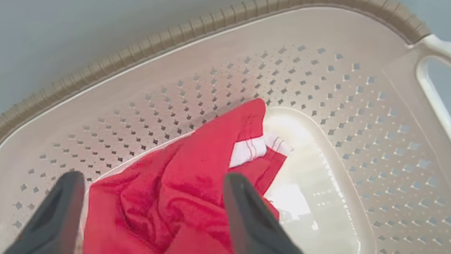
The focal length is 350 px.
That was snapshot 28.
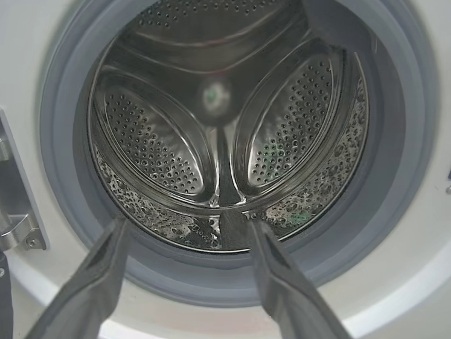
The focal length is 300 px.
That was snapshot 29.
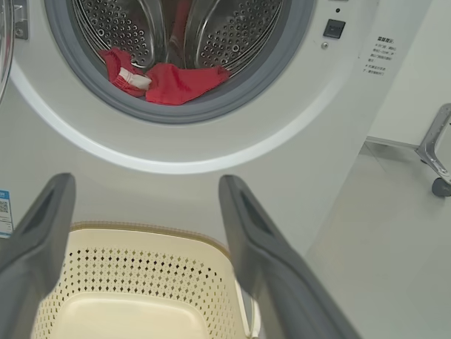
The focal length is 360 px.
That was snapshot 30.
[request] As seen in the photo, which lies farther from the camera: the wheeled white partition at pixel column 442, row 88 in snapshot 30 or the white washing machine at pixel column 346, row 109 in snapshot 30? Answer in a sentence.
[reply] In terms of distance to the camera, between the wheeled white partition at pixel column 442, row 88 in snapshot 30 and the white washing machine at pixel column 346, row 109 in snapshot 30 the larger belongs to the wheeled white partition.
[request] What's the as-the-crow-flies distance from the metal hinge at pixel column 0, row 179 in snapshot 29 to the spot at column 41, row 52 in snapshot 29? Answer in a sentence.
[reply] Measured in 3D, the distance from the metal hinge at pixel column 0, row 179 in snapshot 29 to the spot at column 41, row 52 in snapshot 29 is 12.1 centimetres.
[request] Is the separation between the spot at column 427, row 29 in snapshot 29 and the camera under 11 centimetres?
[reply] No
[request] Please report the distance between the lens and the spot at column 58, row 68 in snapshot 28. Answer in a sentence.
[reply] The camera sees the spot at column 58, row 68 in snapshot 28 at a depth of 23.7 centimetres.
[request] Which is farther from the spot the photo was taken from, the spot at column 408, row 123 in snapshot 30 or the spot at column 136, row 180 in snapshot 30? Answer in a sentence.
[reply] Between the spot at column 408, row 123 in snapshot 30 and the spot at column 136, row 180 in snapshot 30, the greater distance from the camera belongs to the spot at column 408, row 123 in snapshot 30.
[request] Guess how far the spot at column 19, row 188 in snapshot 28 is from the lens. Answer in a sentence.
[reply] The spot at column 19, row 188 in snapshot 28 sits 20.0 centimetres from the camera.
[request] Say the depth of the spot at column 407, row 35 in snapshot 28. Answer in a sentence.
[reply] Seen from the camera, the spot at column 407, row 35 in snapshot 28 lies at a depth of 19.5 centimetres.
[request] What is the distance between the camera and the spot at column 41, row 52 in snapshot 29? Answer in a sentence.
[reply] Seen from the camera, the spot at column 41, row 52 in snapshot 29 lies at a depth of 21.6 centimetres.
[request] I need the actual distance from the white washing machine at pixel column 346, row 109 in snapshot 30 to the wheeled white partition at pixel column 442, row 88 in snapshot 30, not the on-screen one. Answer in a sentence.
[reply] The white washing machine at pixel column 346, row 109 in snapshot 30 and the wheeled white partition at pixel column 442, row 88 in snapshot 30 sit about 83.4 centimetres from each other.
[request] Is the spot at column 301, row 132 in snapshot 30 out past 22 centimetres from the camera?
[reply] Yes
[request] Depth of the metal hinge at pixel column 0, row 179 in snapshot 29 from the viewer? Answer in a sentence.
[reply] Relative to the camera, the metal hinge at pixel column 0, row 179 in snapshot 29 sits at a depth of 24.6 centimetres.
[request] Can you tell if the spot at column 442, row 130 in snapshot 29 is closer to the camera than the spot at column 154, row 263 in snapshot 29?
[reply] Yes
